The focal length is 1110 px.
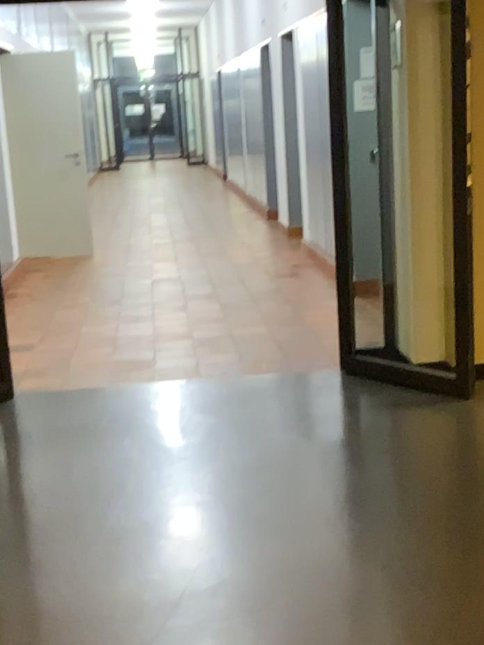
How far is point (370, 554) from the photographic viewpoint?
11.7 ft

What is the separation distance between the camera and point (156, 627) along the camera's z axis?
316 cm

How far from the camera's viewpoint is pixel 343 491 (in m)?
4.16

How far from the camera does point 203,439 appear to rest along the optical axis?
4.92 meters

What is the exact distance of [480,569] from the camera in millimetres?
3399
